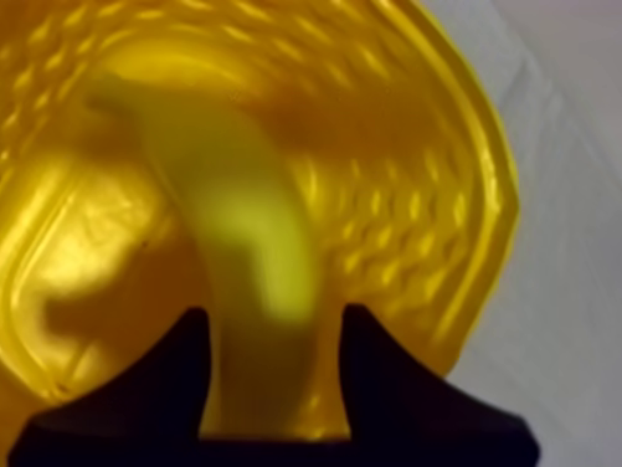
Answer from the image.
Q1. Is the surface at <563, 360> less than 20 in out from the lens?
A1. yep

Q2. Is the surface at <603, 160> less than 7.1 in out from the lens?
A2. nope

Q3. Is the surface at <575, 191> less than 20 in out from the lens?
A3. yep

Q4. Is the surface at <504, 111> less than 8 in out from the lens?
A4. nope

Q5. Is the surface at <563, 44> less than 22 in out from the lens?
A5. yep

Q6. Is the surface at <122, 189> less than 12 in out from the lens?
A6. yep

